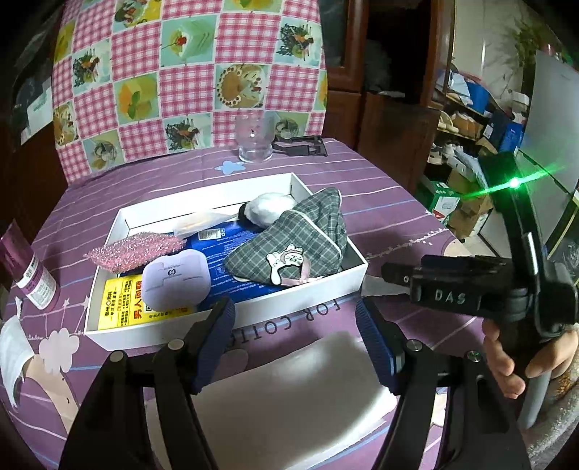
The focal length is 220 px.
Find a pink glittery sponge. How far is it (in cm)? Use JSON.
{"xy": [119, 256], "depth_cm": 15.3}
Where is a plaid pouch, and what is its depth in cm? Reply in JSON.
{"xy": [302, 248], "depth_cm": 19.0}
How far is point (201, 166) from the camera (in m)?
0.42
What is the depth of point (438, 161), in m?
0.88
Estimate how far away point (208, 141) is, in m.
0.49
